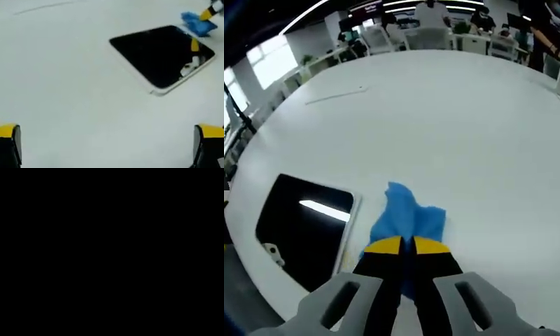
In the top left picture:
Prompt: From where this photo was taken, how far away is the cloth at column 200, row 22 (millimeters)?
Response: ~378 mm

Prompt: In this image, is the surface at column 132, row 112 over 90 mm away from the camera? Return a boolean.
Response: true

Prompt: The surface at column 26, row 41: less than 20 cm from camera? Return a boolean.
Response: false

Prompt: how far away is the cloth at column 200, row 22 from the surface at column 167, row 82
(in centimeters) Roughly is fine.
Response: ~28 cm

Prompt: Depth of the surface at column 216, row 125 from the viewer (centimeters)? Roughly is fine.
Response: ~20 cm

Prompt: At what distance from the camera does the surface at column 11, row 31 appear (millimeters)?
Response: ~330 mm

